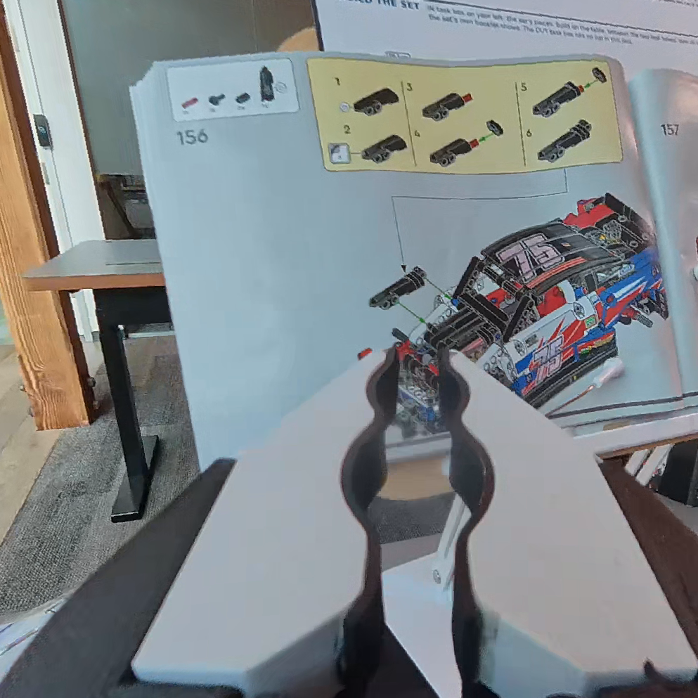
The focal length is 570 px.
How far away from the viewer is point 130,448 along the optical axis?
189.6 centimetres

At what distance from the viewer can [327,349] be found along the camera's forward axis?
25.9cm

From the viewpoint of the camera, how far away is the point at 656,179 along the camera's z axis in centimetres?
31.0

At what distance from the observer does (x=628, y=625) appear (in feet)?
0.20

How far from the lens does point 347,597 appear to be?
0.07 meters

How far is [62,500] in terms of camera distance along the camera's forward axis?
1860 millimetres

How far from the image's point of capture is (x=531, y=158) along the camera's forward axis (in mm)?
297

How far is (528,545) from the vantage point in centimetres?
7.4
